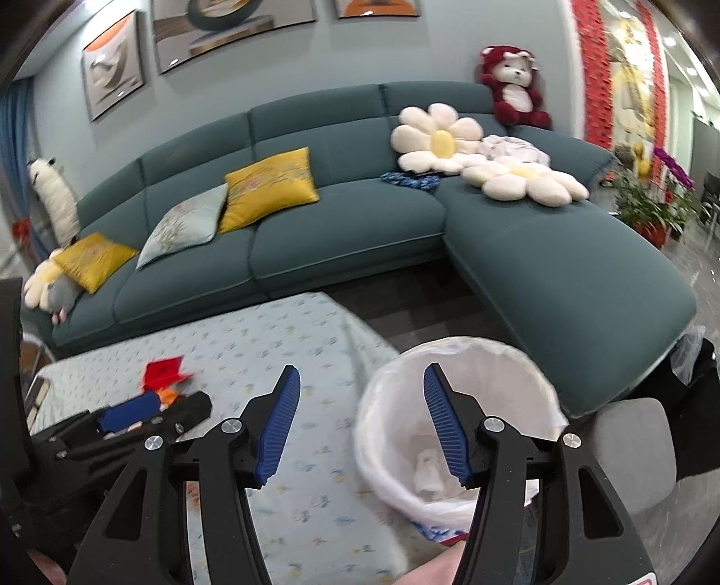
Does the camera see the teal corner sofa at (351, 225) from a shorter distance than the red plush bear at (513, 95)? Reply YES or NO. YES
What is the distance between the camera and the spot at pixel (213, 188)? [cm] Estimated at 117 centimetres.
Is the spot at pixel (523, 263) nearer to the point the photo was taken from than the spot at pixel (258, 428)? Reply YES or NO. NO
what depth is the spot at pixel (197, 169) at
[cm] Somewhere near 120 centimetres.
Give me the range from the camera to the spot at pixel (423, 177). [cm] I'd say 113 centimetres.
Which is farther from the spot the photo was taken from, the spot at pixel (501, 164) or the spot at pixel (512, 381)? That would be the spot at pixel (501, 164).
